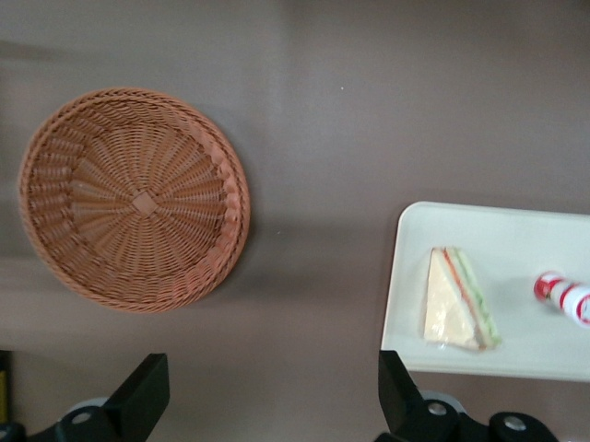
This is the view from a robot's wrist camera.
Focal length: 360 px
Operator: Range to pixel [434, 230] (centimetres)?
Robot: The distance from the camera to pixel [434, 230] is 53.0 cm.
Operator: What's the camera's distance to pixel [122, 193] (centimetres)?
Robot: Along the camera's viewing axis, pixel [122, 193] is 50.1 cm out.
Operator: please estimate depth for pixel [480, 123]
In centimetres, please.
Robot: Pixel [480, 123] is at a depth of 50.9 cm.
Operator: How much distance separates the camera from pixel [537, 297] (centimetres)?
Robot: The range from the camera to pixel [537, 297] is 54.9 cm.
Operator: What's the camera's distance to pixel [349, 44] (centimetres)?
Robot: In camera coordinates, pixel [349, 44] has a depth of 48.6 cm.
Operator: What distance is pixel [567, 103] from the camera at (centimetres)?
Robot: Looking through the camera, pixel [567, 103] is about 50.7 cm away.
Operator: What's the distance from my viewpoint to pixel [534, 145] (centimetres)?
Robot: In this image, the depth of pixel [534, 145] is roughly 51.6 cm.
